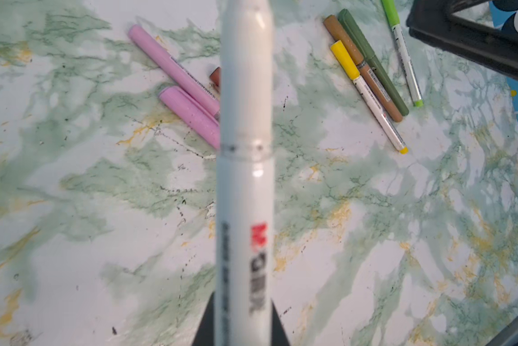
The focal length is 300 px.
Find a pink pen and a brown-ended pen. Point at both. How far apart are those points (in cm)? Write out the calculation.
Pink pen: at (140, 36), depth ≈ 20.5 cm
Brown-ended pen: at (332, 23), depth ≈ 31.2 cm
Offset in the image plane ≈ 16.8 cm
Depth offset = 31.2 − 20.5 = 10.7 cm
Total distance = √(offset in the image plane² + depth offset²) = √(16.8² + 10.7²) = 19.9 cm
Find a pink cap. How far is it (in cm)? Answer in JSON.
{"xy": [176, 98], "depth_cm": 20.8}
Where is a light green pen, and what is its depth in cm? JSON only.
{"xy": [391, 14], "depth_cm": 37.9}
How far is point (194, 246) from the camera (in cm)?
20.6
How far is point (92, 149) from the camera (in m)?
0.185
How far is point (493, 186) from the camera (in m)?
0.453
